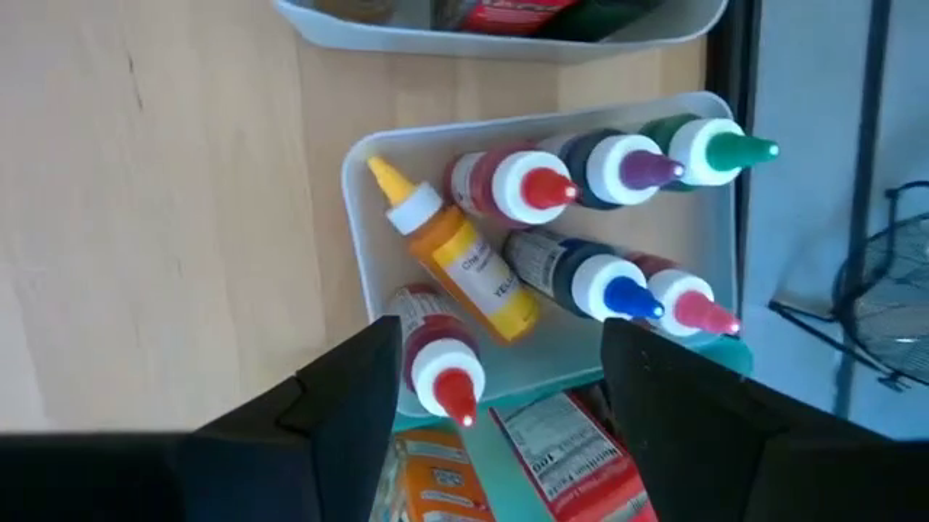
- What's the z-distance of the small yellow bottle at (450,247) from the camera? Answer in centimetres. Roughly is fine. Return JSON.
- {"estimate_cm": 24}
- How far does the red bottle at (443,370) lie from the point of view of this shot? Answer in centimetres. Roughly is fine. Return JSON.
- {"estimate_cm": 18}
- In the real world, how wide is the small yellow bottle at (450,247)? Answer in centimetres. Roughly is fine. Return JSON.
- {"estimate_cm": 3}
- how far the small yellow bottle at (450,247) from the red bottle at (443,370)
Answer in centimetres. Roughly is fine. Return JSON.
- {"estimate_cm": 7}
